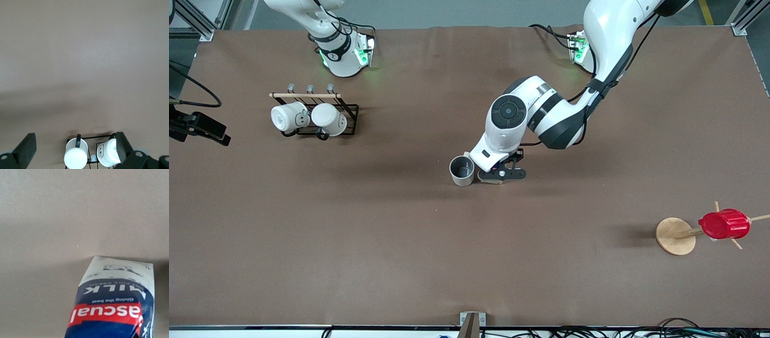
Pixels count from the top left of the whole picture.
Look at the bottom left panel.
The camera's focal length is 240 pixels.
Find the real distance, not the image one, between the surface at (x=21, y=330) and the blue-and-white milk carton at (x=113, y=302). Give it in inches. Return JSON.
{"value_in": 9.4}
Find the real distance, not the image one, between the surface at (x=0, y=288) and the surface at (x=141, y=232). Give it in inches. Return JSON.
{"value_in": 7.8}
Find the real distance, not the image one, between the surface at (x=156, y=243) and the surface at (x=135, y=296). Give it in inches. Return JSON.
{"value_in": 6.0}
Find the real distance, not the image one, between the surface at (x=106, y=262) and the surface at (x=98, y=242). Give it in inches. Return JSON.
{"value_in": 1.6}
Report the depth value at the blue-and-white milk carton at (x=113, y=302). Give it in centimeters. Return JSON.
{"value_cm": 14.9}
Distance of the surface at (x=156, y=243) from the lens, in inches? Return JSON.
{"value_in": 11.6}
